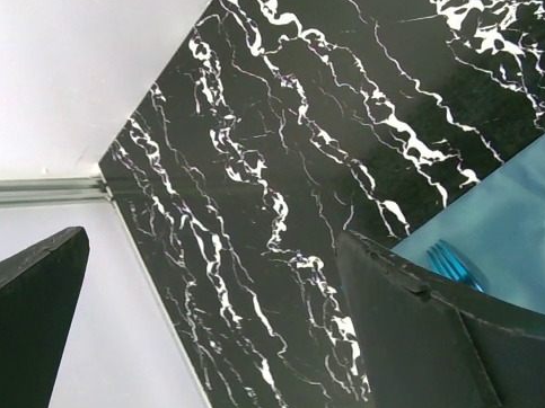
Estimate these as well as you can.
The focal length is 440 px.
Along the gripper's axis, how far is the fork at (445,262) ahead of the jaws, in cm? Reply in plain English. Depth-wise, along the approach, the fork at (445,262) lies in front of the fingers by 10.7 cm.
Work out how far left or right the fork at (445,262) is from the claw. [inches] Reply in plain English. Compared with the fingertips, the fork at (445,262) sits off to the side by 7.7 in right.
